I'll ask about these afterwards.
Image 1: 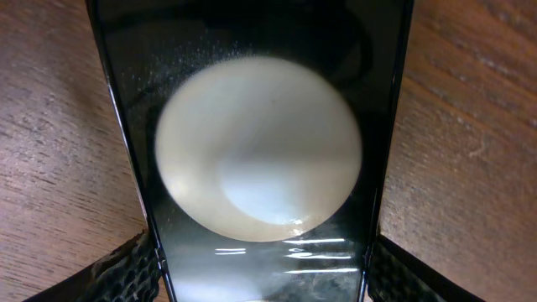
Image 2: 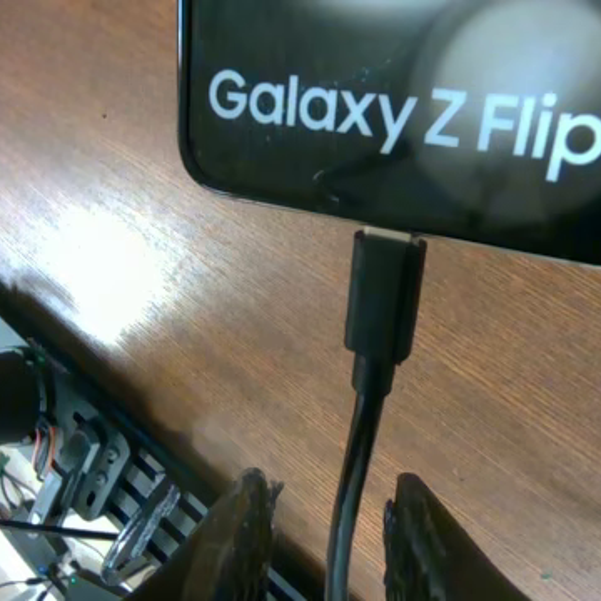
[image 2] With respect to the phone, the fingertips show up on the left side of the frame.
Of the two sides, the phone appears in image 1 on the left.
